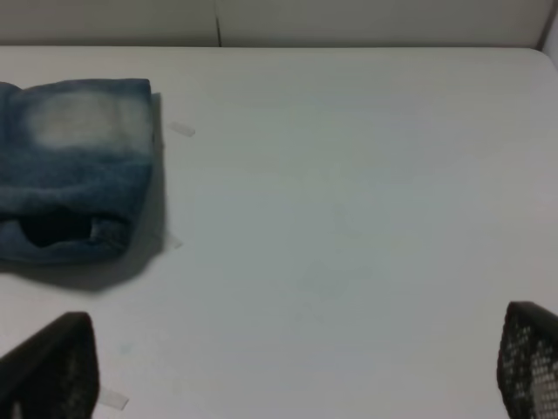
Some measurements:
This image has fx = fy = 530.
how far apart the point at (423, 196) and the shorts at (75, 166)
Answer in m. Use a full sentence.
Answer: In the real scene, the point at (423, 196) and the shorts at (75, 166) are separated by 0.319 m, point to point.
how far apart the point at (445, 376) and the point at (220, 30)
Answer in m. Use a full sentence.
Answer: In the real scene, the point at (445, 376) and the point at (220, 30) are separated by 0.482 m, point to point.
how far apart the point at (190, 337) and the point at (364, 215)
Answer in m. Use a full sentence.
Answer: In the real scene, the point at (190, 337) and the point at (364, 215) are separated by 0.193 m, point to point.
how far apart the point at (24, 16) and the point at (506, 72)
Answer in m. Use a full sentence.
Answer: In the real scene, the point at (24, 16) and the point at (506, 72) are separated by 0.586 m, point to point.
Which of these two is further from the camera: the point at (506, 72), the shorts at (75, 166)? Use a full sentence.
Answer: Between the point at (506, 72) and the shorts at (75, 166), the one lying at greater depth is the point at (506, 72).
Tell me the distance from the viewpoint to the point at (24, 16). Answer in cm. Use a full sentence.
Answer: Measured from the camera, the point at (24, 16) is 65.2 cm away.
